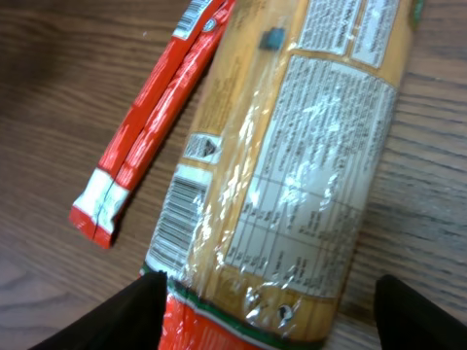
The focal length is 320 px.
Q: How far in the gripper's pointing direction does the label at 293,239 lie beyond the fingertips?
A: ~0.016m
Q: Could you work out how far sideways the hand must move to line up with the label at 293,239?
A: Right by 0.007m
